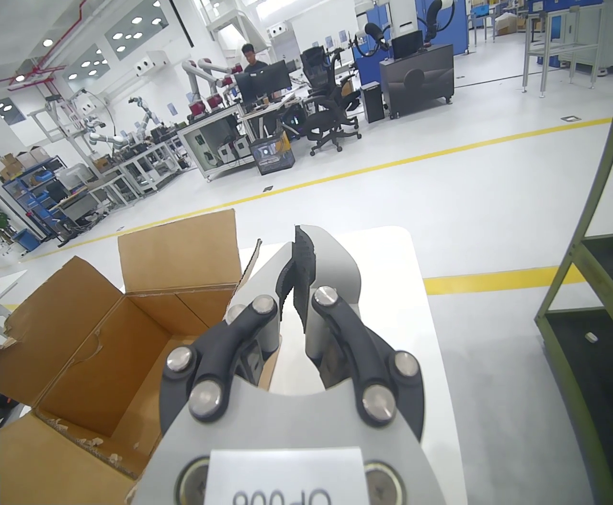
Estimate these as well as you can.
The distance from the camera to pixel 331,465 is 0.046 m.
Measured in 3D, the distance from pixel 286,321 to pixel 502,260 is 1.196 m.
The box at 109,334 lies at a distance from pixel 263,233 of about 1.607 m.
As for pixel 502,260 and the box at 109,334, the farther away is pixel 502,260.
distance from pixel 156,377 to pixel 331,465 is roughly 0.579 m
Along the camera's viewing axis, pixel 263,233 is 2.018 m out.
Measured in 3D, the distance from pixel 386,445 to pixel 317,61 is 3.680 m.
